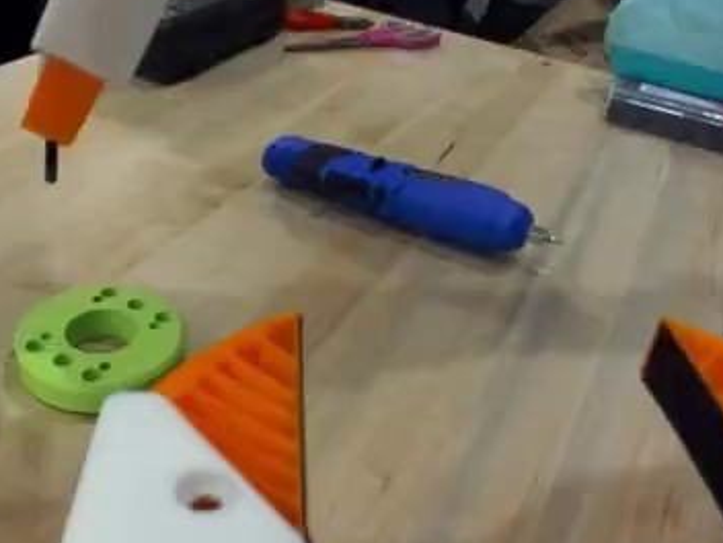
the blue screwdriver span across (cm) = 4.3
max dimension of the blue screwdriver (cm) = 22.8
